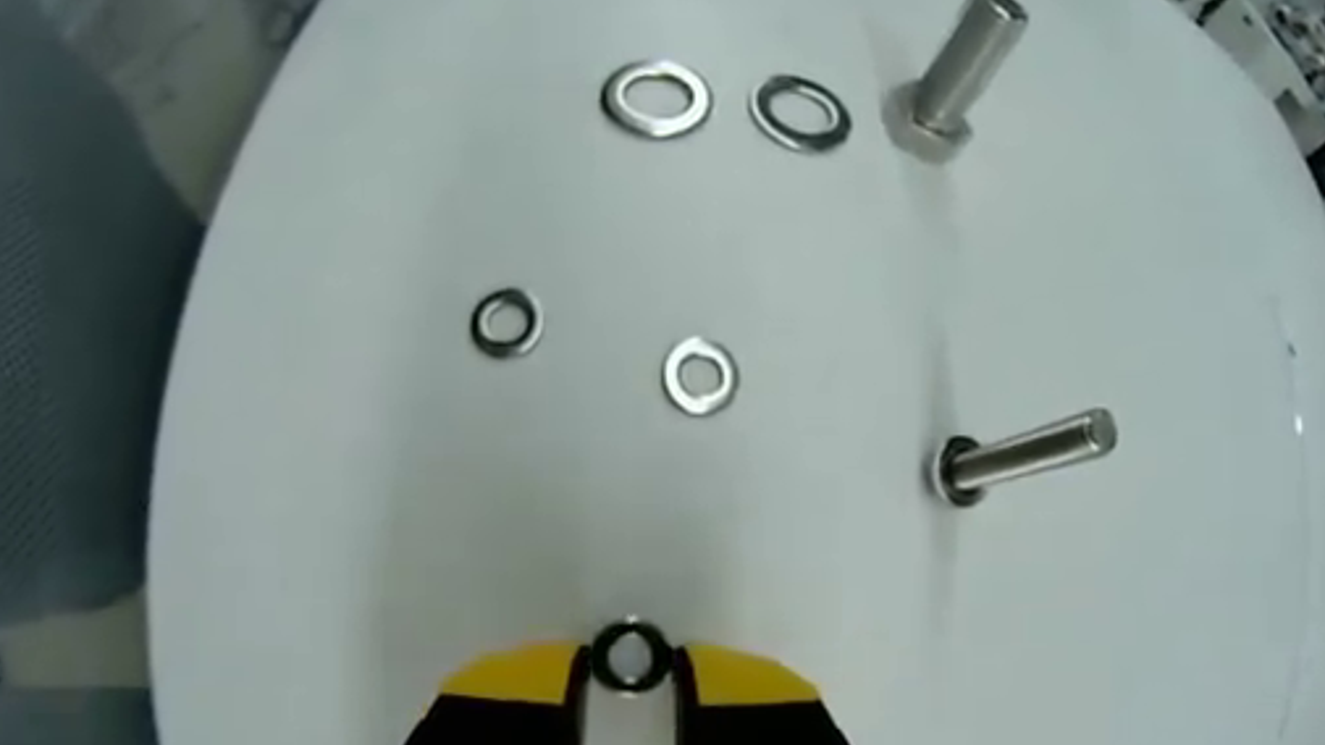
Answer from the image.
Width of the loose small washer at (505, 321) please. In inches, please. That'd be about 0.7 in.
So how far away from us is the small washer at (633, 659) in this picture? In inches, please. Approximately 4.8 in.
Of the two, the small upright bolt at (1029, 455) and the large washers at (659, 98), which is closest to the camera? That would be the small upright bolt.
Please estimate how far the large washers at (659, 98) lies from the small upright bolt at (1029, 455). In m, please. Close to 0.150 m.
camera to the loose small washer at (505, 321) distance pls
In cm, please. Estimated at 14.3 cm.
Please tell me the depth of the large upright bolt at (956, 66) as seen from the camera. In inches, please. About 4.9 in.
